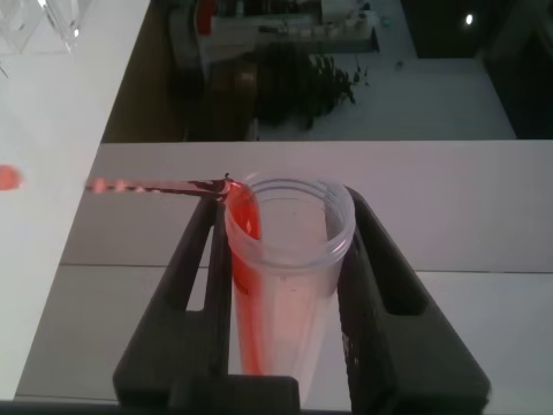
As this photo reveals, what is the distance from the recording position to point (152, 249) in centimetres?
120.4

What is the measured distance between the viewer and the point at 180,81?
3.449 m

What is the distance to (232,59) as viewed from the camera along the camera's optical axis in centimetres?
370.3

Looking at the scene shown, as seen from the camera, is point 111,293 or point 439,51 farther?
point 439,51

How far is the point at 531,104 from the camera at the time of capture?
13.333 feet

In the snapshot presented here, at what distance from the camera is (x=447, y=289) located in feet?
3.868

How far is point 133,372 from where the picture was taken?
0.063 meters

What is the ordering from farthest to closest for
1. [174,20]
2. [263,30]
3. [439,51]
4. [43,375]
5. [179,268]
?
[439,51]
[263,30]
[174,20]
[43,375]
[179,268]

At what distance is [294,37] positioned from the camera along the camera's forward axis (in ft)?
11.636

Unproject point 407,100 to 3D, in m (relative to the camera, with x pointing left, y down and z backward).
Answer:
(-1.456, -1.192, -4.302)

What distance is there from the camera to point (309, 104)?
4.320 metres

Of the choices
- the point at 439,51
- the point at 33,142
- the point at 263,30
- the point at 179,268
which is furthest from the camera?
the point at 439,51

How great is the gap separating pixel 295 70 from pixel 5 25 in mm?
4171

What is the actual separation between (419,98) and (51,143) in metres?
4.522

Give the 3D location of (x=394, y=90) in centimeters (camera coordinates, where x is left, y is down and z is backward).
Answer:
(-132.7, -132.1, -433.7)

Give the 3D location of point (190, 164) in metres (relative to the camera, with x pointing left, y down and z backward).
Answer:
(0.275, -0.138, -1.182)

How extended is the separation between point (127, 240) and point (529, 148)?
1.293 m

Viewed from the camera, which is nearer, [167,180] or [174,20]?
[167,180]

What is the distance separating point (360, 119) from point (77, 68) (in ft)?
13.584

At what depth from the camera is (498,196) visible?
1194 millimetres

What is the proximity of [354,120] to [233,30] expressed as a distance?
1.652 metres

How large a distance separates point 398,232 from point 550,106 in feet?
11.750
